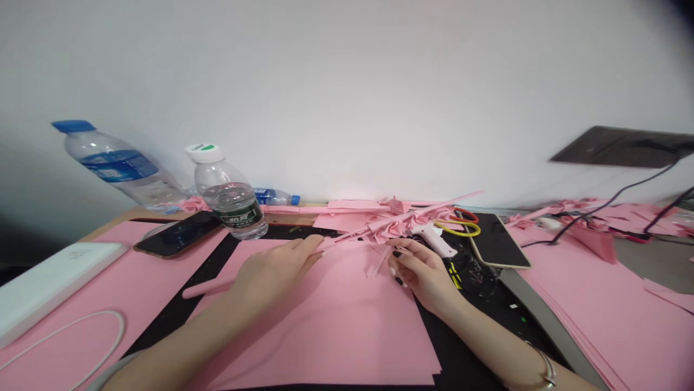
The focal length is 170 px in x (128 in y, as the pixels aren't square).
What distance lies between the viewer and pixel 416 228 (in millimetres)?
351

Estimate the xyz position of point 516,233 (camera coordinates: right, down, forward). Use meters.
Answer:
(0.375, 0.109, 0.378)

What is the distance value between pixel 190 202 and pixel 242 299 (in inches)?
10.25

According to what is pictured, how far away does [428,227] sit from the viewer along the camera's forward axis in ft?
1.16

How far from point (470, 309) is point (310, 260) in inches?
8.15

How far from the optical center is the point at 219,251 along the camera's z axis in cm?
30.3

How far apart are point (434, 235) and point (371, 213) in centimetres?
14.0

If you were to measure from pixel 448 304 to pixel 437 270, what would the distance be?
0.05 meters

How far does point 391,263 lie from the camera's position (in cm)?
24.8

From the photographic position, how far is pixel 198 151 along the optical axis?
0.619ft

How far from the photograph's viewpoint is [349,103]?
1.24 m

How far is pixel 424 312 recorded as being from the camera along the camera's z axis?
0.816ft

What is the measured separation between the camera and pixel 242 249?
310mm

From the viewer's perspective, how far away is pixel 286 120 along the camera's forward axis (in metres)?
1.44

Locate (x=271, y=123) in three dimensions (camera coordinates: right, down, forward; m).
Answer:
(-0.672, -0.846, 1.512)

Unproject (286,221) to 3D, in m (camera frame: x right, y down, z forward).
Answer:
(-0.136, 0.075, 0.382)
